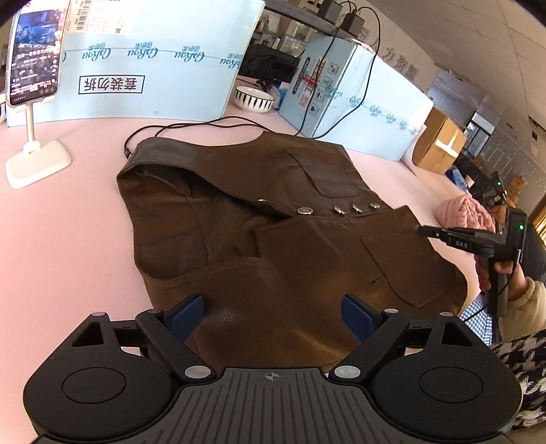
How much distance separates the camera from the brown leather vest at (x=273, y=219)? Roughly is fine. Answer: I'd estimate 30 cm.
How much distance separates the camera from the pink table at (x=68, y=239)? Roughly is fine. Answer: I'd estimate 18 cm.
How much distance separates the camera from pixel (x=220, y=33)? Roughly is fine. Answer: I'd estimate 33 cm.
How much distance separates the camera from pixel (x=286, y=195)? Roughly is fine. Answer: I'd estimate 34 cm.
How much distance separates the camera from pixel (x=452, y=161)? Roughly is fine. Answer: I'd estimate 106 cm.
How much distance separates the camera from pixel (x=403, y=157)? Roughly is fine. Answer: I'd estimate 82 cm.
